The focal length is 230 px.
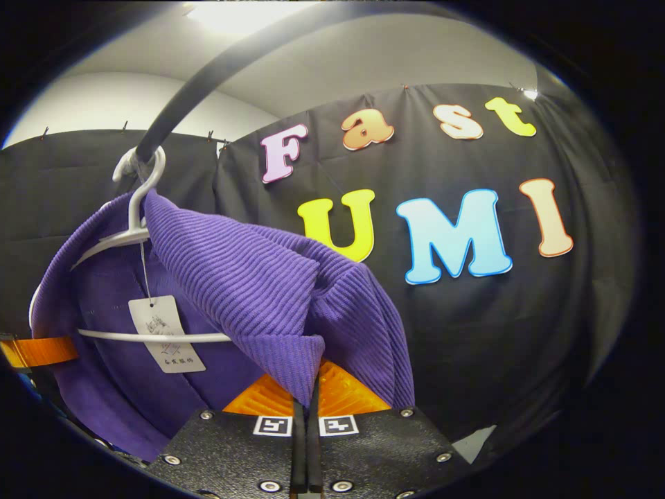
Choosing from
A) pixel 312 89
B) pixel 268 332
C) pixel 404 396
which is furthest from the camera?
pixel 312 89

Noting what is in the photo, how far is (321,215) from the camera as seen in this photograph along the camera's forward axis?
2.904 feet

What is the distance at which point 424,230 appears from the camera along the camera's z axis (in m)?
0.679

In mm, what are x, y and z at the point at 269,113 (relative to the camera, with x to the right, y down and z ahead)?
(-718, -1931, 2182)

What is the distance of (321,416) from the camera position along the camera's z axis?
2.65 inches

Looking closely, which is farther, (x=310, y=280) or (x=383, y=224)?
(x=383, y=224)

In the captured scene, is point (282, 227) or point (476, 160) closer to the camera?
point (476, 160)

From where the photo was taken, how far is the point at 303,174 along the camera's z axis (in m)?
0.938

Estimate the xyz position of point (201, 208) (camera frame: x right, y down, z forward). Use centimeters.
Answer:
(-70.5, -26.3, 103.9)

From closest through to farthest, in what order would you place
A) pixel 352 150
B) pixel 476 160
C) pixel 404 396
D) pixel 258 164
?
pixel 404 396 → pixel 476 160 → pixel 352 150 → pixel 258 164

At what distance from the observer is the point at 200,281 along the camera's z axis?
0.333ft

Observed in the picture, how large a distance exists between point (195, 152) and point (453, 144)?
1.395 m

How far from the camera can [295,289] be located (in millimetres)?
121

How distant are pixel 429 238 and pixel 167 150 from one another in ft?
4.734

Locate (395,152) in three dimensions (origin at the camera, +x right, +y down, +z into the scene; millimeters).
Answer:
(256, -425, 762)

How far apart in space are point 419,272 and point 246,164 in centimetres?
104.9

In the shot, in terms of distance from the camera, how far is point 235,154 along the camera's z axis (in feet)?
3.689

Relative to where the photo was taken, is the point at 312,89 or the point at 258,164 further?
the point at 312,89

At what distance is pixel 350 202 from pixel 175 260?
0.781 m

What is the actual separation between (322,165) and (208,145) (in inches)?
35.46

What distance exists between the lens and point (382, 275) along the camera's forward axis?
2.388 ft

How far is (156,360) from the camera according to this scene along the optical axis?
0.415 ft

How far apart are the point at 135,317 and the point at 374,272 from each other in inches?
27.32
